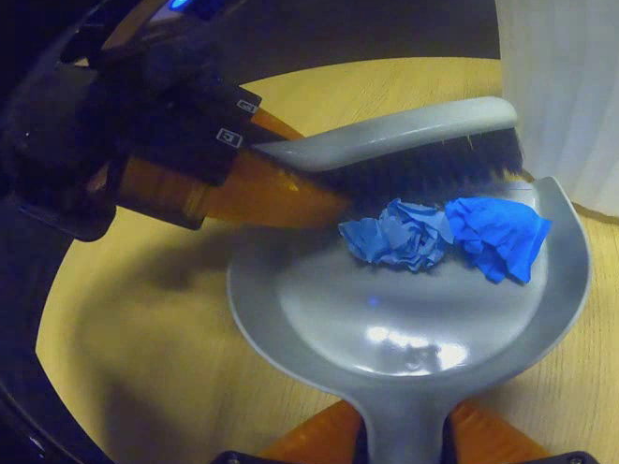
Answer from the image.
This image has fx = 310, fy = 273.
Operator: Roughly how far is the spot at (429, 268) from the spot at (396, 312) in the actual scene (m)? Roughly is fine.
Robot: approximately 0.03 m
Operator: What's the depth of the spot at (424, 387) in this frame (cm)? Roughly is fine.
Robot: approximately 12 cm
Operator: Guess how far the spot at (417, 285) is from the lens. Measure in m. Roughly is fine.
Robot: approximately 0.16 m
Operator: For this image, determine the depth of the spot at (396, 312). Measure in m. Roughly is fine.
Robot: approximately 0.16 m
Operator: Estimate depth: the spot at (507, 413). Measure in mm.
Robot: approximately 135 mm
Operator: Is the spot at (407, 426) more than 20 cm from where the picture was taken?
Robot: no
